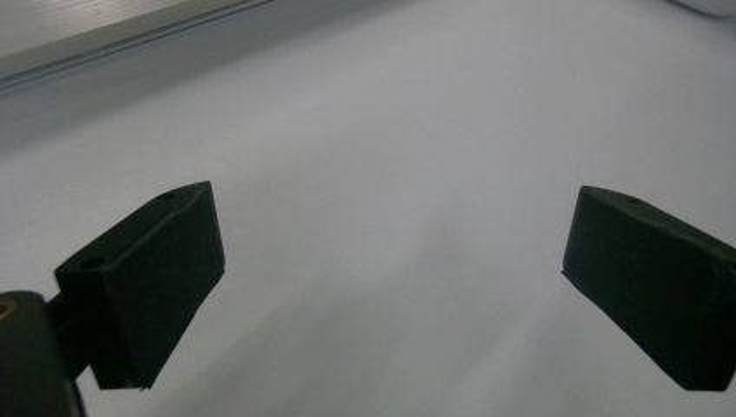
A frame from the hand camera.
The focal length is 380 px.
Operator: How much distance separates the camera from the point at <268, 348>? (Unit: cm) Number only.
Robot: 12.5
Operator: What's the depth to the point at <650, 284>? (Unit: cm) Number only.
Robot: 7.3
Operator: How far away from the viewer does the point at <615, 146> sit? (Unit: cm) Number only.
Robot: 19.8
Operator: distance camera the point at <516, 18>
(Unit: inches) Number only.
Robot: 10.2
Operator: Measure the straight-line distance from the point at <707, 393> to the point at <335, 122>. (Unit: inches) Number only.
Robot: 7.1
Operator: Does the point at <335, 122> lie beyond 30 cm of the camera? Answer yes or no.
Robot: no
